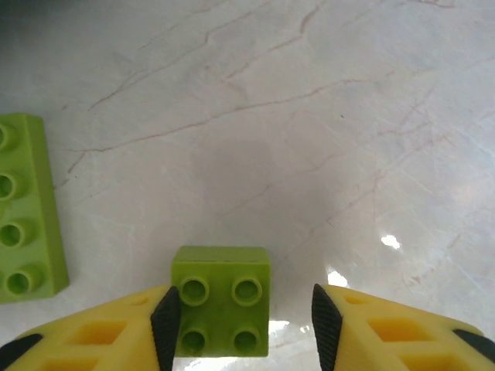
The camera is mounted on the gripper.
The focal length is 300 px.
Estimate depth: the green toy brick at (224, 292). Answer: 9.6 cm
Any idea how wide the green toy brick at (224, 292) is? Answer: 2.8 cm
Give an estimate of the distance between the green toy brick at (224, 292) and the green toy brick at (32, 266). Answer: 6.6 cm
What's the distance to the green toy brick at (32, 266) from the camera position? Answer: 10.2 cm
